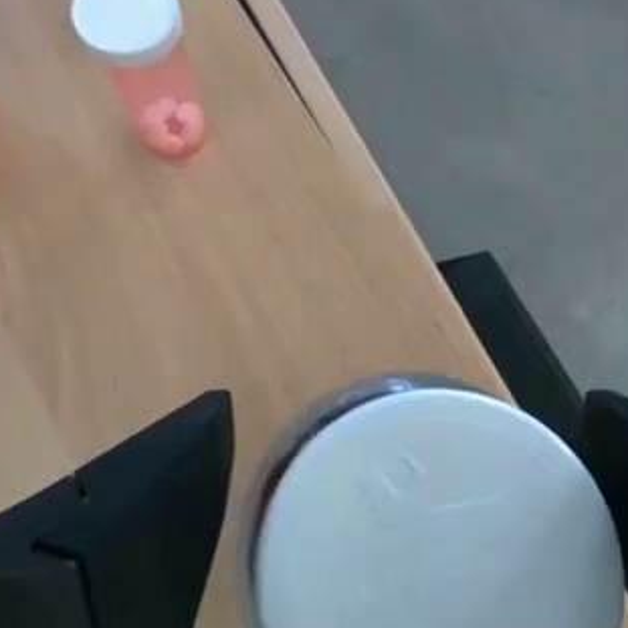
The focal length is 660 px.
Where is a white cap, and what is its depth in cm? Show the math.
Pixel: (126, 9)
Opposite edges: (71, 15), (180, 15)
Size in the image = 180 − 71 = 109 px
Physical size ≈ 2.7 cm
Distance from the camera = focal length × physical size ÷ size in the image = 660 × 2.7 ÷ 109 = 16.3 cm
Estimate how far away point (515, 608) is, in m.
0.09
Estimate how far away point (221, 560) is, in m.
0.19
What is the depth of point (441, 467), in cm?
8.8
